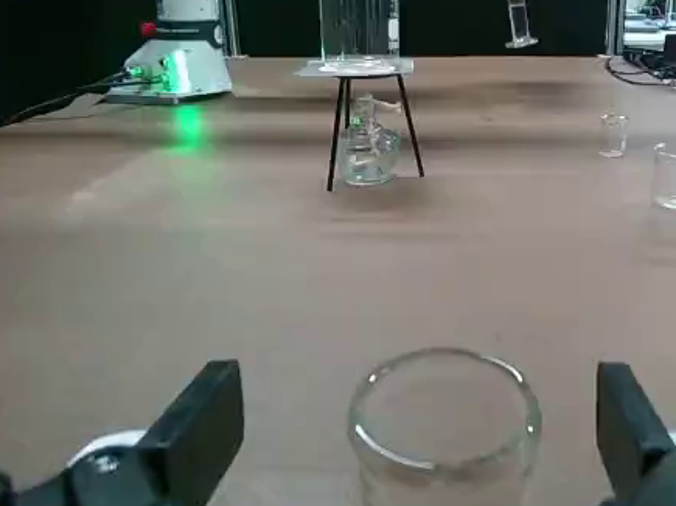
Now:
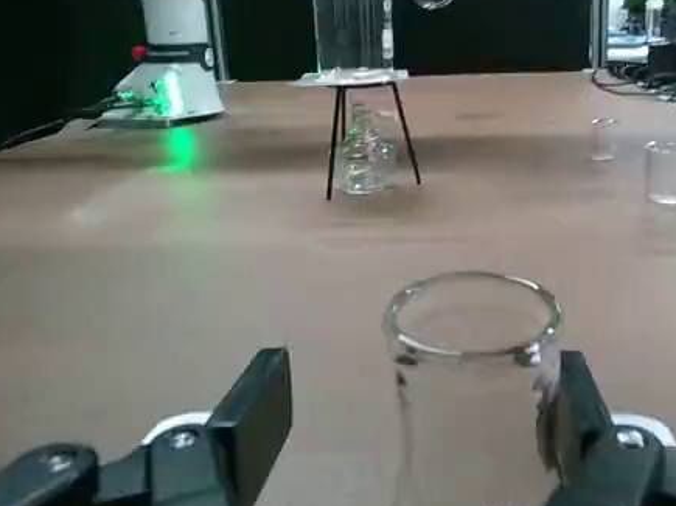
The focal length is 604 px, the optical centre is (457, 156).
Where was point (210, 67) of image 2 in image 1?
[219, 44]
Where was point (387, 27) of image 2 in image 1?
[394, 16]
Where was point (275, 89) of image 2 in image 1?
[283, 69]
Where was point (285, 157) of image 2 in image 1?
[290, 141]
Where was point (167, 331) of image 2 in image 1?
[158, 328]
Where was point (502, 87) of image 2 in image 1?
[515, 72]
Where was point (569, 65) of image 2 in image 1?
[584, 50]
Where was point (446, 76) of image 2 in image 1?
[459, 58]
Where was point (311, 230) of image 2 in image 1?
[311, 223]
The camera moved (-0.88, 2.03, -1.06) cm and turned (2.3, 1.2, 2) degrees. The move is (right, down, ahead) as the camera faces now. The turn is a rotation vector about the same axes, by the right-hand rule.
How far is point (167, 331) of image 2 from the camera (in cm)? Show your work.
In image 1: (158, 328)
Lens distortion: small
Corrected for the turn = (158, 328) rotated by (-2.3, -1.2, -2) degrees = (145, 367)
Shift in y = 367 - 331 = 36 px
Pixels from centre = 367 - 156 = 211 px
Depth = (focal length · move down - pixels from centre · move ahead) / shift = (604 · 2.03 - 211 · (-1.06)) / 36 = (1226.12 - (-223.66)) / 36 = 1449.78 / 36 = 40.3 cm
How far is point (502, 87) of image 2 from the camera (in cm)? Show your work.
In image 1: (515, 72)
Lens distortion: small
Corrected for the turn = (515, 72) rotated by (-2.3, -1.2, -2) degrees = (499, 95)
Shift in y = 95 - 87 = 8 px, too small to triangulate
Depth ≈ 156.8 cm
